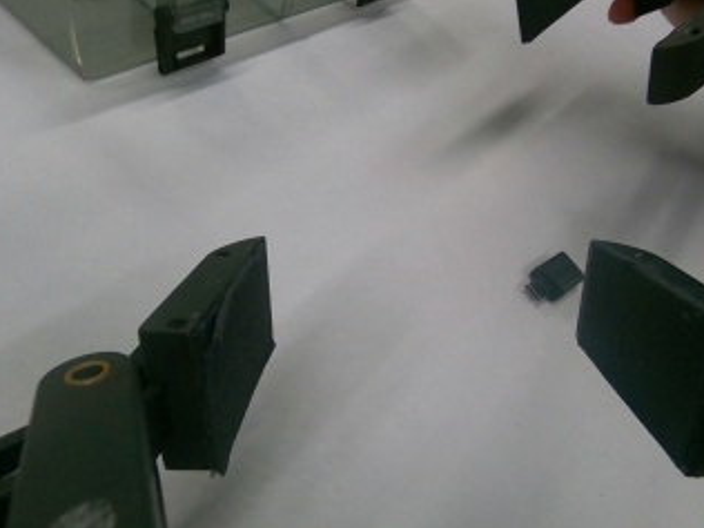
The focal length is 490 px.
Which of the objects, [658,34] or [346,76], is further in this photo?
[658,34]

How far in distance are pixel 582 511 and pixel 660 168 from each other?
0.688ft

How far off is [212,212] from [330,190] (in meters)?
0.04

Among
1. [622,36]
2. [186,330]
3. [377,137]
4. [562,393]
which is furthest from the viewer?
[622,36]

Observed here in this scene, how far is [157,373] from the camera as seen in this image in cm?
7.0

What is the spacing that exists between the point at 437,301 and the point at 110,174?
11.3 centimetres

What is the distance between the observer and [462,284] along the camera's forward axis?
17.5 cm

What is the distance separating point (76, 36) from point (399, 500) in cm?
16.8

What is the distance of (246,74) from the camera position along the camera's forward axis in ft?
0.65

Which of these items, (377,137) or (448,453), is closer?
(448,453)

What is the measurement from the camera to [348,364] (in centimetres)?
14.4

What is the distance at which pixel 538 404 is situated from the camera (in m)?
0.16

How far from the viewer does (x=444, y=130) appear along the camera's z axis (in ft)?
0.72

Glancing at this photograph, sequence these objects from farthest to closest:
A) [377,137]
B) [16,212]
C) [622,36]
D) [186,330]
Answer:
1. [622,36]
2. [377,137]
3. [16,212]
4. [186,330]

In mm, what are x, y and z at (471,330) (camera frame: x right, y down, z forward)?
(41, 23, 165)

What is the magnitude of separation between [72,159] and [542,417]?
0.17 meters

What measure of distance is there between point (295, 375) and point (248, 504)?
0.04 m

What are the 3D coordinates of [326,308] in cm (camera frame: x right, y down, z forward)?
(-0.8, 1.4, 15.2)

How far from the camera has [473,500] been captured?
0.438 ft

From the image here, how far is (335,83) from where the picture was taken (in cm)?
21.3

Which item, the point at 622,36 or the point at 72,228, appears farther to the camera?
the point at 622,36

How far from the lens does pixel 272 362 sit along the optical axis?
138 millimetres

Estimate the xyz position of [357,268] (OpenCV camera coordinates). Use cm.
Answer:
(0.2, 0.1, 16.4)
